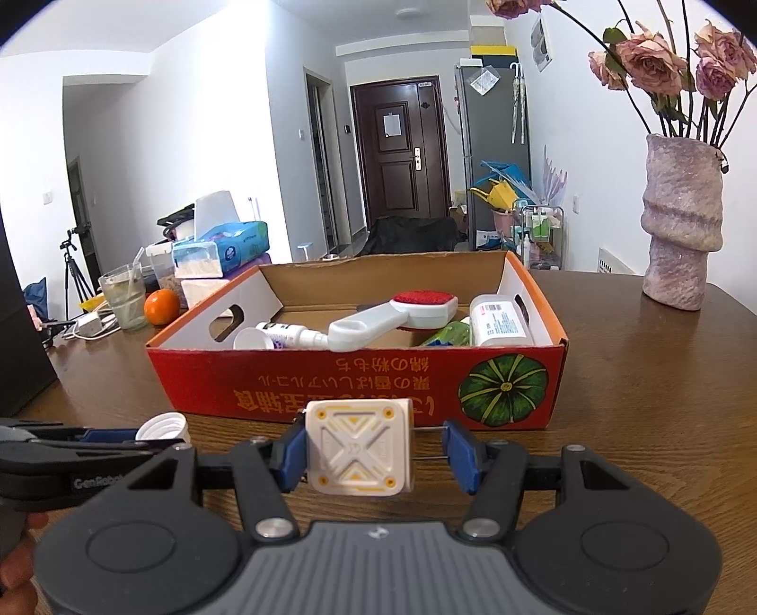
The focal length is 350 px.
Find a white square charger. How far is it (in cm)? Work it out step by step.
Location: (360, 447)
Edges: (359, 399), (359, 496)
Apparent size = 496 - 399 = 97 px
Real size ≈ 3.5 cm
Depth = focal length · real size / apparent size = 350 · 3.5 / 97 = 12.6 cm
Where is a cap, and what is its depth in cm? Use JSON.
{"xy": [163, 426], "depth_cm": 20.2}
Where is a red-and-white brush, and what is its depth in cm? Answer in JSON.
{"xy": [393, 317], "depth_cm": 26.2}
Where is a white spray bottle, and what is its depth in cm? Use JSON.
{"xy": [294, 334], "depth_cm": 35.0}
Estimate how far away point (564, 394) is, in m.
0.261
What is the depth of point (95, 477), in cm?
10.2
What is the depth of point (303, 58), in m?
2.595
